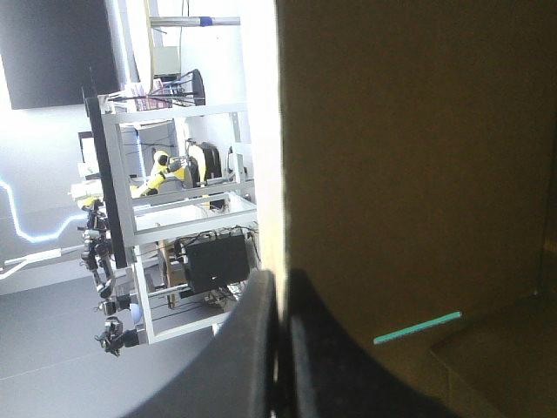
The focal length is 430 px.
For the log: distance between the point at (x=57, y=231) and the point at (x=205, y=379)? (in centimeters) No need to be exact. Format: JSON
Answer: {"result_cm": 538}
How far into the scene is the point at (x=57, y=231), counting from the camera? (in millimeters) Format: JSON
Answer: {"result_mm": 4846}
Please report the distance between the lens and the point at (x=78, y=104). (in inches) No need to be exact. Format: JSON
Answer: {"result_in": 187}
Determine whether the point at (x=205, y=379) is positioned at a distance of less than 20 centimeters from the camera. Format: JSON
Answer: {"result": true}
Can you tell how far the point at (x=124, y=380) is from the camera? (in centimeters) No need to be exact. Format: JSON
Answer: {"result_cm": 358}
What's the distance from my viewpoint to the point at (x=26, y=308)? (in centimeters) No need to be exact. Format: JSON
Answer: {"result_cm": 457}
